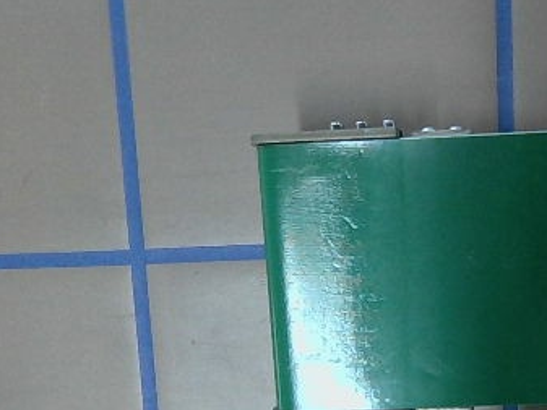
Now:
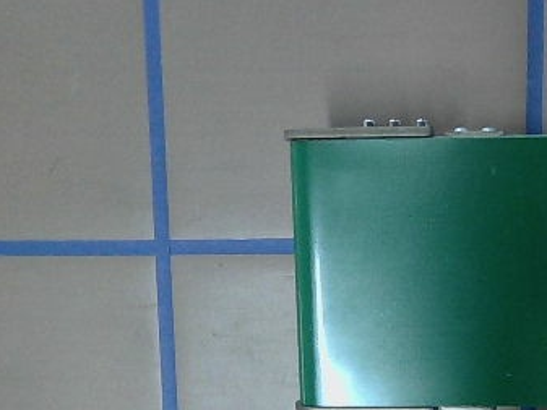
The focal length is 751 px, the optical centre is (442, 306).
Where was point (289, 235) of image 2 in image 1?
[261, 241]
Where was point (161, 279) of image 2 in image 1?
[137, 289]
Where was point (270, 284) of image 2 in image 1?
[246, 290]
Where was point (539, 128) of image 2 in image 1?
[511, 125]
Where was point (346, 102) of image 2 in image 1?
[315, 106]
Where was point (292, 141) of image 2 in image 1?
[260, 146]
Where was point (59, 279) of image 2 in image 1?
[35, 292]
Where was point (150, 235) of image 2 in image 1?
[124, 245]
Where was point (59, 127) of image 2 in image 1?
[30, 139]
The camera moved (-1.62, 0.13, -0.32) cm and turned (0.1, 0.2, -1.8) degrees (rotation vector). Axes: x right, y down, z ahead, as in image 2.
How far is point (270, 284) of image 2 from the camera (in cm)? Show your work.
In image 1: (246, 290)
Lens distortion: small
Without the rotation = (246, 290) rotated by (-0.1, -0.2, 1.8) degrees = (244, 285)
Disparity in x = 244 − 270 = -26 px
Pixels from centre = 244 − 442 = -198 px
Depth = (focal length × move right − pixels from centre × move ahead) / disparity = (751 × (-1.62) − (-198) × (-0.32)) / (-26) = (-1216.62 − 63.36) / (-26) = -1279.98 / (-26) = 49.2 cm
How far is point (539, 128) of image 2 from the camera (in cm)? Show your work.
In image 1: (511, 125)
Lens distortion: small
Without the rotation = (511, 125) rotated by (-0.1, -0.2, 1.8) degrees = (514, 129)
Disparity in x = 514 − 539 = -25 px
Pixels from centre = 514 − 442 = 72 px
Depth = (focal length × move right − pixels from centre × move ahead) / disparity = (751 × (-1.62) − 72 × (-0.32)) / (-25) = (-1216.62 − (-23.04)) / (-25) = -1193.58 / (-25) = 47.7 cm
